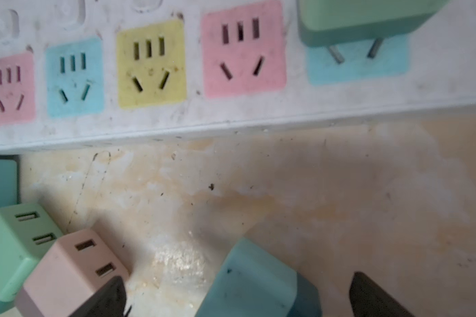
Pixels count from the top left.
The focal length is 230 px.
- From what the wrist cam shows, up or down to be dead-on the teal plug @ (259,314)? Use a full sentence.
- To face the teal plug @ (259,314) head-on, the arm should shift in its camera frame down.
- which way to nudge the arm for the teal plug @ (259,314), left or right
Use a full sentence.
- Aligning the TCP with the teal plug @ (259,314) requires a shift to the right.
